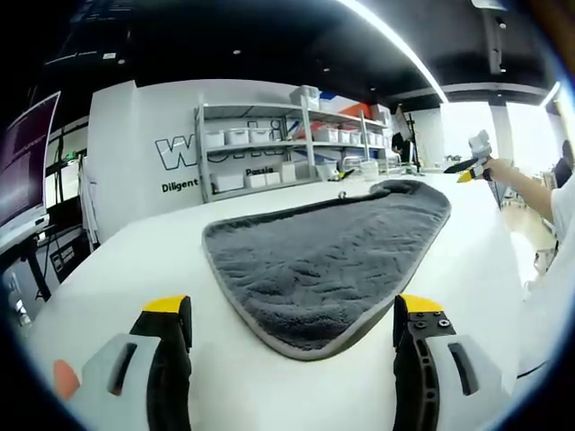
Which is more close to camera, the white tabletop at (x=135, y=269) or point (x=175, y=164)?
(A) the white tabletop at (x=135, y=269)
(B) point (x=175, y=164)
A
Which lies at a shorter distance from the camera: point (x=374, y=197) or point (x=435, y=136)?
(A) point (x=435, y=136)
(B) point (x=374, y=197)
B
Point (x=148, y=144) is how far from the camera?
(A) 4.21 meters
(B) 1.93 meters
(C) 2.85 meters
B
Work out how much farther point (x=321, y=152) lies from the camera than point (x=154, y=313) does.
(A) 1.81 meters
(B) 6.99 meters
(C) 13.72 meters
(D) 3.56 meters
D
